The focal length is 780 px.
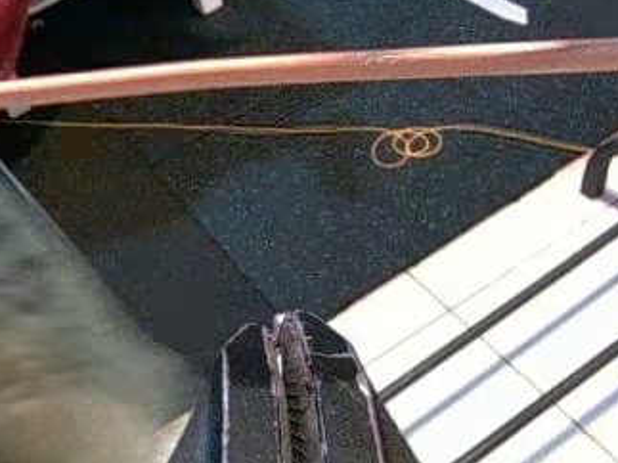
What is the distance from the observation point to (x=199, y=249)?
1124 millimetres

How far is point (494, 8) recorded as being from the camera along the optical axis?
1376 mm

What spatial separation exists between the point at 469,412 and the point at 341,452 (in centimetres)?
88.4

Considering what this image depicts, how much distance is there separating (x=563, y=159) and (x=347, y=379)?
43.66 inches

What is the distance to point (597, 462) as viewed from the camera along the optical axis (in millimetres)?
871

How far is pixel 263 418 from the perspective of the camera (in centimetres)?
8.3

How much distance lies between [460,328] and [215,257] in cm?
34.9

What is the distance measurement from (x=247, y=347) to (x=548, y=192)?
1070 millimetres

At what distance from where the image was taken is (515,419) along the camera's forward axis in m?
0.800

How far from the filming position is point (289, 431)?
8.3 cm

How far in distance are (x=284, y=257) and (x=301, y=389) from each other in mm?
1003

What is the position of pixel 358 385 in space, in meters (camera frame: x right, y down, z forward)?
(0.005, 0.017, 0.087)

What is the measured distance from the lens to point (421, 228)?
3.567ft

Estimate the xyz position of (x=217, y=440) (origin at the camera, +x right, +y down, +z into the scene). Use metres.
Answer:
(-0.010, 0.022, 0.080)

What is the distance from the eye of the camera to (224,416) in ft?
0.271

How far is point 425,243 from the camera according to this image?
1.071m

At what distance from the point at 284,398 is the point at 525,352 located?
923 mm

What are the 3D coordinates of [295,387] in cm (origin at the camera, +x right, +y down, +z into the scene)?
(-0.2, 1.8, 8.9)
